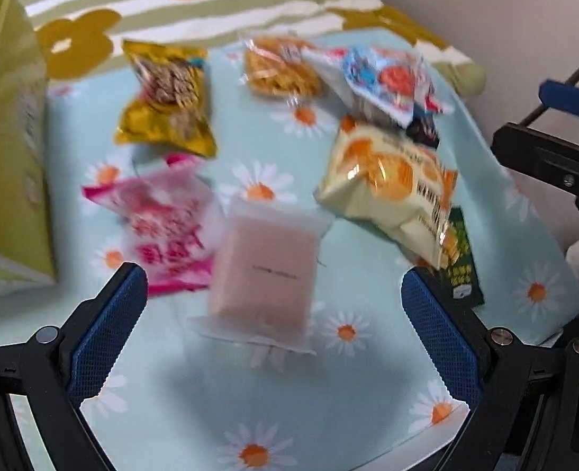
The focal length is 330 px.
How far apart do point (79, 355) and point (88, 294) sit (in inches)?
6.89

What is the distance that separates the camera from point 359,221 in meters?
0.269

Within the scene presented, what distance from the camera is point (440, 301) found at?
9.2 cm

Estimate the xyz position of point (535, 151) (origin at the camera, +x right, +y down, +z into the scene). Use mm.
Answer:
(95, -27, 96)

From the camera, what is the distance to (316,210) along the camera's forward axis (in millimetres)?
266

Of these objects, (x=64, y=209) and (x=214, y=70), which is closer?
(x=64, y=209)

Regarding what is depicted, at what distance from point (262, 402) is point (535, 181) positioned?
2.598ft

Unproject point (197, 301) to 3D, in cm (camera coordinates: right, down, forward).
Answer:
(-6.5, 4.9, 22.5)

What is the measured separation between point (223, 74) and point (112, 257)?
20.8 cm

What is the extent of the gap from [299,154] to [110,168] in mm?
168

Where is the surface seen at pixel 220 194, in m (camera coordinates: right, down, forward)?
(-0.055, -0.032, 0.255)

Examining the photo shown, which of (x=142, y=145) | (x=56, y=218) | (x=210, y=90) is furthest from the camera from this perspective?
(x=210, y=90)

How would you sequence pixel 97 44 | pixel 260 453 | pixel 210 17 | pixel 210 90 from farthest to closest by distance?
pixel 210 17
pixel 97 44
pixel 210 90
pixel 260 453

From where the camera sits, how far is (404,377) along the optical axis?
230mm

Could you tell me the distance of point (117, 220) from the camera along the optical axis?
0.232m

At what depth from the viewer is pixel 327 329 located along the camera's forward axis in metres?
0.235

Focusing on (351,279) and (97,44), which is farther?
(97,44)

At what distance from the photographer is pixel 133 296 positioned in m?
0.100

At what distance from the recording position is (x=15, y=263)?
0.478 feet

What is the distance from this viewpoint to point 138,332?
0.687 ft

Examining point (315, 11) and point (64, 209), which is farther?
point (315, 11)

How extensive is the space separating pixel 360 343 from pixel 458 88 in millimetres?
554

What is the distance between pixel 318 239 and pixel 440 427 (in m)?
0.193
